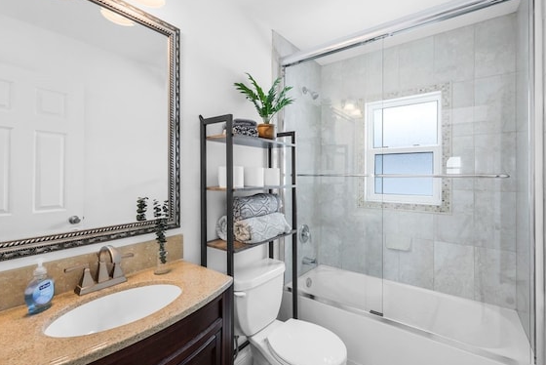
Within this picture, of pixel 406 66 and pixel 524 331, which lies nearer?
pixel 524 331

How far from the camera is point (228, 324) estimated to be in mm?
1139

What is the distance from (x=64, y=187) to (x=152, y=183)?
0.33 meters

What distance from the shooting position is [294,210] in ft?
6.07

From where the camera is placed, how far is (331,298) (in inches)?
77.7

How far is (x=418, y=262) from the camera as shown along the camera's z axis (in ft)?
6.80

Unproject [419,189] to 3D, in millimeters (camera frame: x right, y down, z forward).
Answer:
(1171, 58, 2030)

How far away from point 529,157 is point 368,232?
1.15m

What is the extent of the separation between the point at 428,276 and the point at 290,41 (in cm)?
223

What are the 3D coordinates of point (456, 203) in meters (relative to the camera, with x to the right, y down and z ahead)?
(1.39, 0.16, 1.92)

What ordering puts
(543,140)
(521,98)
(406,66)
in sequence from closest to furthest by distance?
(543,140) → (521,98) → (406,66)

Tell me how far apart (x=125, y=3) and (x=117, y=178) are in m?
0.79

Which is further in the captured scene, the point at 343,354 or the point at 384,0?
the point at 384,0

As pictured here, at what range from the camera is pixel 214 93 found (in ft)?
5.21

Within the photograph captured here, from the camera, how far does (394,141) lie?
6.78 ft

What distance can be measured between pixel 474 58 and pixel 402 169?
0.92 m

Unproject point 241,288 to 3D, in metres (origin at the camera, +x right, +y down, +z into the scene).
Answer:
(-0.17, 0.57, 1.42)

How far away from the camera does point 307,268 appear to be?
2220 mm

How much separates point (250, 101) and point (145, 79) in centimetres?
74

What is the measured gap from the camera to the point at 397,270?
212 centimetres

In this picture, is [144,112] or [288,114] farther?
[288,114]

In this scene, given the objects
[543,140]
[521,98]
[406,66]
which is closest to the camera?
[543,140]

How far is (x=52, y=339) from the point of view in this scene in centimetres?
73
